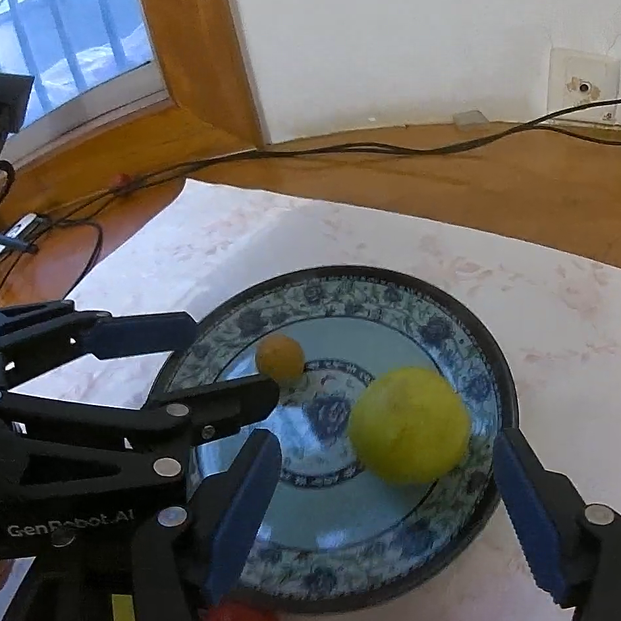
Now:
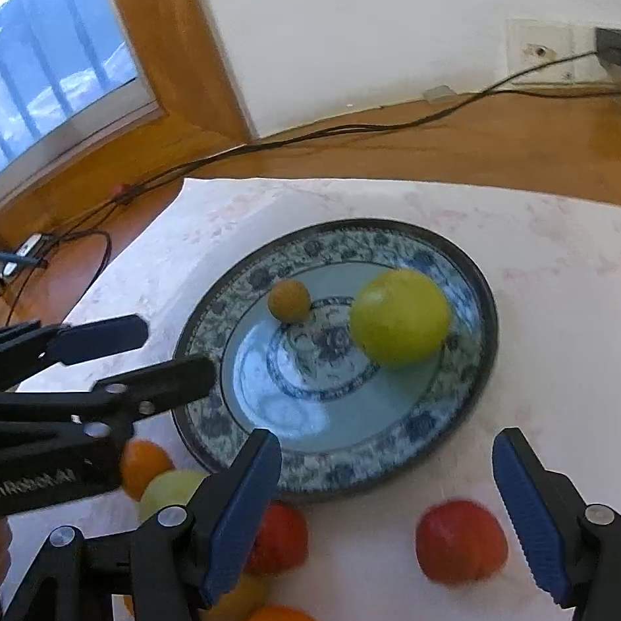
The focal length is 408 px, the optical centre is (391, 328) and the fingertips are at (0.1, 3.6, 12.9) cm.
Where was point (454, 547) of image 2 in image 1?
out of view
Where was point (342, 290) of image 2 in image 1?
[343, 352]
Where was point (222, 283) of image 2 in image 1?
[208, 322]
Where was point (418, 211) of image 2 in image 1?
[436, 259]
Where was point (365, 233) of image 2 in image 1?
[376, 285]
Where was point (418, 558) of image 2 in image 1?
out of view
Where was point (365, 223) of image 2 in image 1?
[376, 274]
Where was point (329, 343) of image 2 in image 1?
[321, 418]
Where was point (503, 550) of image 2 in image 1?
out of view
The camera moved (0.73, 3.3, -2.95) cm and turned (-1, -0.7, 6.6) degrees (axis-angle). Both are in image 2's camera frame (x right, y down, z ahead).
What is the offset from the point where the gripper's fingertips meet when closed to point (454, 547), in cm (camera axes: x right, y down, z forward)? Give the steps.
In image 1: out of view, so can't triangulate
Depth by eye ~ 12.1 cm
Right of the camera ~ 2.1 cm
Down from the camera ~ 7.3 cm
Offset = (right, down, depth) - fingertips = (2.1, 7.3, 12.1) - (0.1, 3.6, 12.9) = (2.0, 3.7, -0.8) cm
Between the fingers? no
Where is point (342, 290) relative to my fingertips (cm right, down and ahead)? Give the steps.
In image 1: (343, 352)
Lens distortion: small
Corrected for the turn = (343, 352) rotated by (1, 0.7, -6.6) degrees = (351, 350)
Shift in y = 350 - 290 = 60 px
Pixels from centre = 350 - 328 = 22 px
Depth = (focal length * move down - pixels from centre * move ahead) / shift = (408 * 3.3 - 22 * (-2.95)) / 60 = (1346.4 - (-64.9)) / 60 = 1411.3 / 60 = 23.5 cm
Right of the camera = (x - centre x) * depth / focal length = (342 - 391) * 23.5 / 408 = -2.8 cm
Down from the camera = (y - centre y) * depth / focal length = (290 - 328) * 23.5 / 408 = -2.2 cm
Offset = (right, down, depth) - fingertips = (-2.8, -2.2, 23.5) - (0.1, 3.6, 12.9) = (-2.9, -5.8, 10.6) cm
Between the fingers? no
